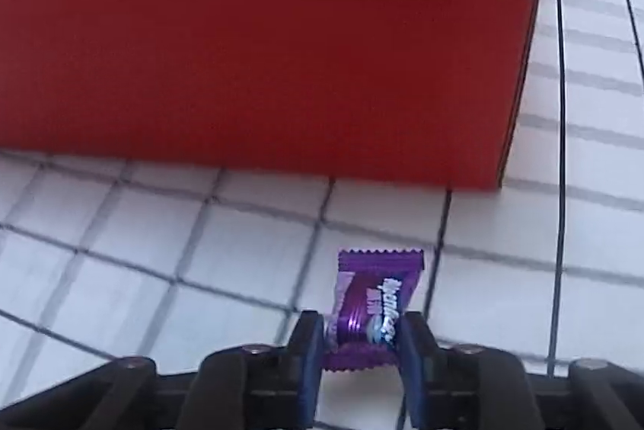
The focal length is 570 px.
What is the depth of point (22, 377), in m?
0.180
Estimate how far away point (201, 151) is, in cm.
22.9
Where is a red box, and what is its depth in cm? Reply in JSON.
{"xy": [393, 69], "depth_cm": 17.7}
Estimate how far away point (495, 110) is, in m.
0.188
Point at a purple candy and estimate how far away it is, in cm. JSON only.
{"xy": [375, 283], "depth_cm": 14.8}
